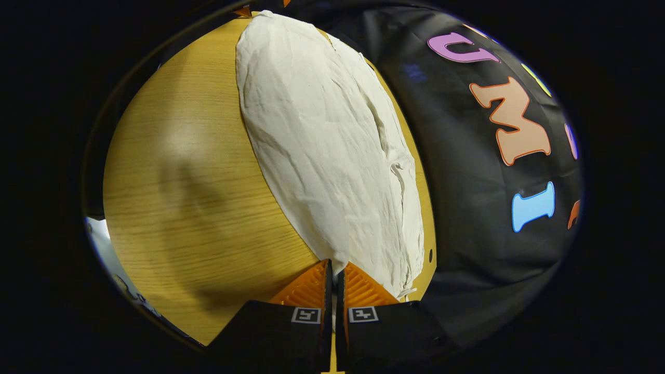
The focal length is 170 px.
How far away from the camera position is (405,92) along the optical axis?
0.610 metres

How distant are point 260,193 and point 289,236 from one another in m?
0.043

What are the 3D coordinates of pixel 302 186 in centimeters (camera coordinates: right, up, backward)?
(-2.4, 0.4, -12.7)

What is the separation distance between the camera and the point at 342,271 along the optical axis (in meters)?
0.118

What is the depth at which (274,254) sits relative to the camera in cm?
10.7

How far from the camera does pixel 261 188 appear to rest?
0.368 feet

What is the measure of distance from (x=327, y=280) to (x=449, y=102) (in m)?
0.787

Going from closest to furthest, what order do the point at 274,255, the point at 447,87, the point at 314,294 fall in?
1. the point at 314,294
2. the point at 274,255
3. the point at 447,87

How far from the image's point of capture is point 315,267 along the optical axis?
0.119 meters

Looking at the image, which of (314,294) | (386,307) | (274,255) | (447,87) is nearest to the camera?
(386,307)

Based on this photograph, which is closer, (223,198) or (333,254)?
(223,198)

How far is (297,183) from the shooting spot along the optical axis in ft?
0.410

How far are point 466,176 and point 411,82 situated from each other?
1.764 feet

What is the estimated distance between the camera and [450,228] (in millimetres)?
548

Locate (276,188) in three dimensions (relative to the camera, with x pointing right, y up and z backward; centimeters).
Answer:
(-4.3, 0.2, -12.0)

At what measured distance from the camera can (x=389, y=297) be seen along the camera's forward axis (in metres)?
0.076

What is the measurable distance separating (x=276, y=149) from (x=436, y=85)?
777 millimetres

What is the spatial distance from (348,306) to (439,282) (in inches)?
31.34

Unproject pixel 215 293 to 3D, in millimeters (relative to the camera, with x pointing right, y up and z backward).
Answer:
(-75, -75, -66)

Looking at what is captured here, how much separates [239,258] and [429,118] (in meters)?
0.801

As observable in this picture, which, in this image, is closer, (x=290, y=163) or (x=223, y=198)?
(x=223, y=198)

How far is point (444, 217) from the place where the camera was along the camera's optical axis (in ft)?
1.866

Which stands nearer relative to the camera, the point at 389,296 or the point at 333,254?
the point at 389,296
